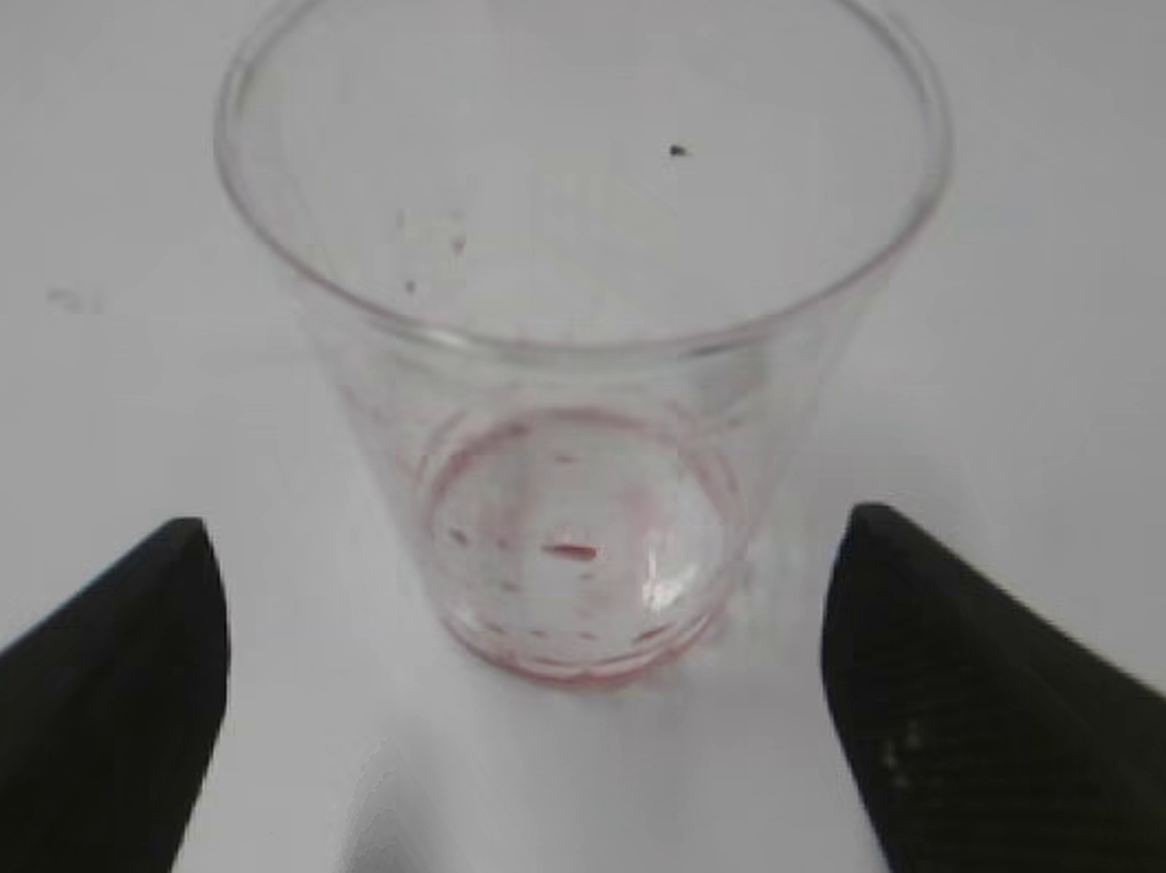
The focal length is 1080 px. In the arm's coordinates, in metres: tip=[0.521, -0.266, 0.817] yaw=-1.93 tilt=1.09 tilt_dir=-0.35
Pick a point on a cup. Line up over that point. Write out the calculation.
Cup: pixel (612, 260)
Going straight down, the gripper lands at: (535, 731)
Offset right in the image: about 0.017 m
Offset up in the image: about 0.092 m
Image right, in the arm's axes = (cos(yaw), sin(yaw)) = (cos(-1.93), sin(-1.93)) = (-0.352, -0.936)
Image up, in the arm's axes = (-sin(yaw), cos(yaw)) = (0.936, -0.352)
Move = offset right * image right + offset up * image up = 0.017 * (-0.352, -0.936) + 0.092 * (0.936, -0.352) = (0.080, -0.048) m
Target = tip + move = (0.521, -0.266) + (0.080, -0.048) = (0.601, -0.314) m
Distance to move = sqrt(0.080^2 + (-0.048)^2) = 0.093 m
Lined up before moving (within 0.02 m)? 0.093 >= 0.02, so no
